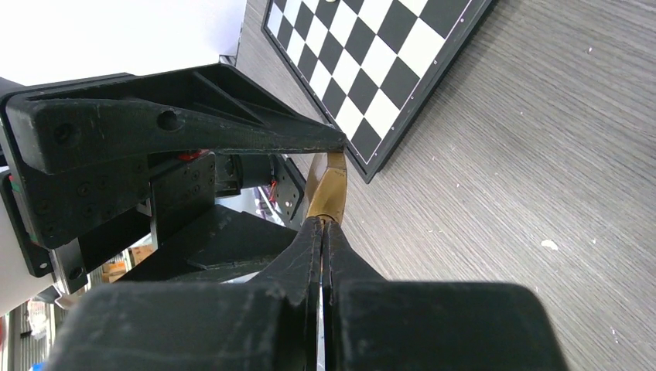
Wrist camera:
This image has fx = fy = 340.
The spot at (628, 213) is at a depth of 7.9 in.
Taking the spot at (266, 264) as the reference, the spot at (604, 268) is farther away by 1.2 in.
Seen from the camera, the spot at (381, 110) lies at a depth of 12.9 in.
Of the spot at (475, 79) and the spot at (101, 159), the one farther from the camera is the spot at (475, 79).
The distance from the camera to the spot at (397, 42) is 11.8 in.
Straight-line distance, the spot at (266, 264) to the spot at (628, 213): 8.6 in.
